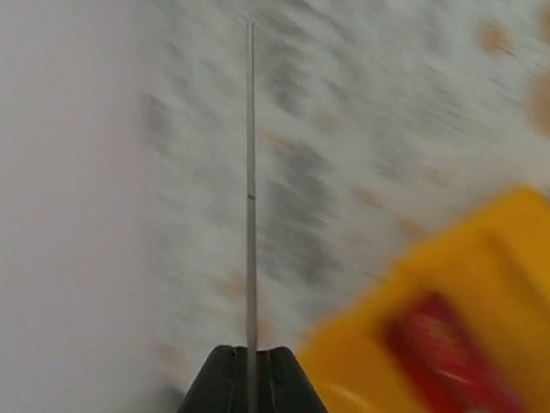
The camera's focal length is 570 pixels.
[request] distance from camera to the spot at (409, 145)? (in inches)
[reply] 14.6 in, roughly.
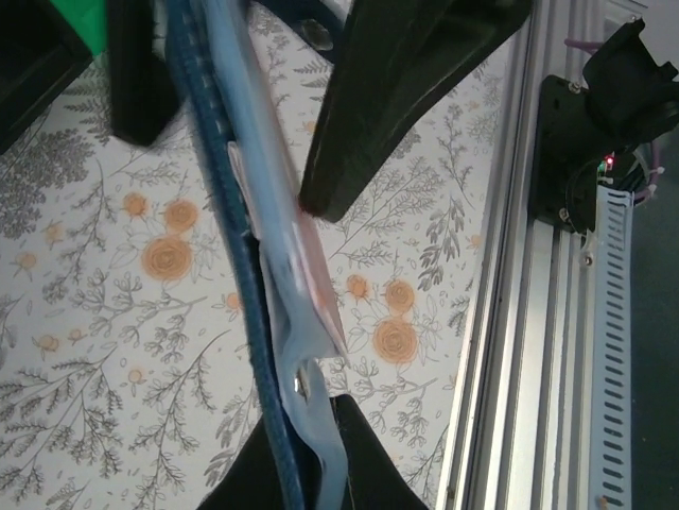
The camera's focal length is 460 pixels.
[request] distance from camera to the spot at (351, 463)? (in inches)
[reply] 2.5 in, roughly.
